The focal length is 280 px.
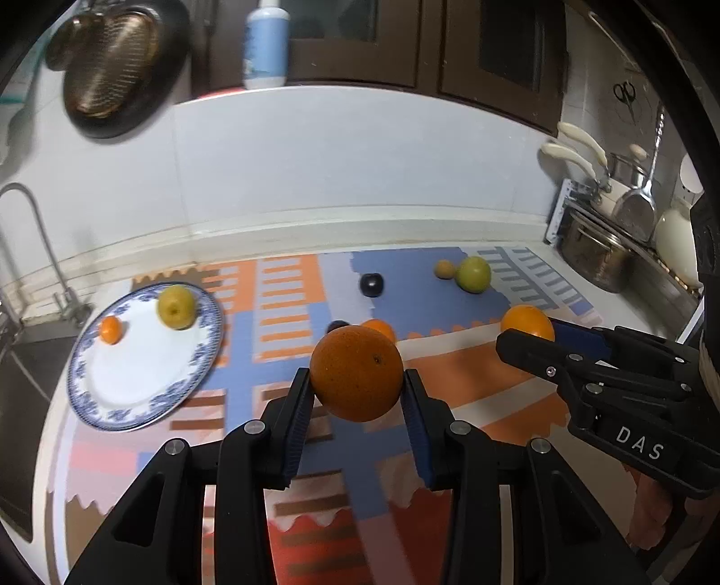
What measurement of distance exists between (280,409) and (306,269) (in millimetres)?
300

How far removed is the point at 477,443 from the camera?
66mm

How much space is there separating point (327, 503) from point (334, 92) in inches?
17.39

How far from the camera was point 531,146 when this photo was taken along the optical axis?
0.393 metres

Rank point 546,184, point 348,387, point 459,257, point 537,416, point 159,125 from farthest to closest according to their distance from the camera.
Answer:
point 546,184
point 459,257
point 159,125
point 537,416
point 348,387

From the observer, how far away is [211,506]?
138 millimetres

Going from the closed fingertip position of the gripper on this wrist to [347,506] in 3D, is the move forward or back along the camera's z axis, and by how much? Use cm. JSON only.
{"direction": "forward", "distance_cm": 2.3}

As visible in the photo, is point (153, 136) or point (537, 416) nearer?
point (537, 416)

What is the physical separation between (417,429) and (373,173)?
384mm

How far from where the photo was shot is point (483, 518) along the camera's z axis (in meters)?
0.040

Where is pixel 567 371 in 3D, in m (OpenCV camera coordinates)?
(0.088, 0.027, 0.089)

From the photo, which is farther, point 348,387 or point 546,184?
point 546,184

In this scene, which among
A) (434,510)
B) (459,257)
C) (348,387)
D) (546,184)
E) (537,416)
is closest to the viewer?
(348,387)

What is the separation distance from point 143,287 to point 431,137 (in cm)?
47.9

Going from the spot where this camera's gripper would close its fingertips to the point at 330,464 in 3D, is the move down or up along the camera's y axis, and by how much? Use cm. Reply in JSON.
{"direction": "down", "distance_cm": 8.1}

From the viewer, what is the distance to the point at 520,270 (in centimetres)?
41.7

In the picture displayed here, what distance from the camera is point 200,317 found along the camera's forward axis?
277mm

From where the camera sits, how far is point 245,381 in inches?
9.05

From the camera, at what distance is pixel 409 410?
0.316ft

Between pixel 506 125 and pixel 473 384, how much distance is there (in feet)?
1.439

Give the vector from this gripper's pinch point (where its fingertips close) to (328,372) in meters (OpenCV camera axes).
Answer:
(-0.010, -0.011, -0.033)

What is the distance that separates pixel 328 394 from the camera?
0.098m

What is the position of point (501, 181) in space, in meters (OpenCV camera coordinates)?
(0.275, -0.236, 0.434)

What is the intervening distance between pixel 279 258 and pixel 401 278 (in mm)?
174

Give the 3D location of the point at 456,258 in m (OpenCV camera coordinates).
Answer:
(0.160, -0.076, 0.419)

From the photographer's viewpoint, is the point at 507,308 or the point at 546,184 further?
the point at 546,184

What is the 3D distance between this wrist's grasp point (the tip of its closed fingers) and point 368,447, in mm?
95
